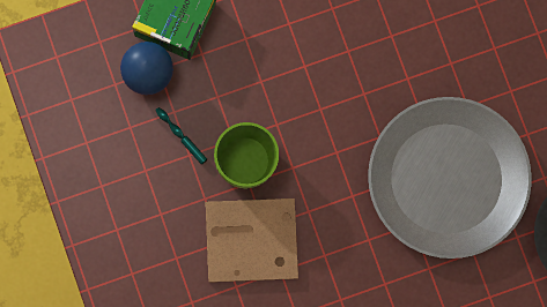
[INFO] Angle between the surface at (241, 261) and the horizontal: 0°
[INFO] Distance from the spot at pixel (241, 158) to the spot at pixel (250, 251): 12.0cm
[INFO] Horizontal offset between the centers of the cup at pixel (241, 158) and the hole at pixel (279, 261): 13.8cm
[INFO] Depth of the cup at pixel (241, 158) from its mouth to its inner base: 5.7cm
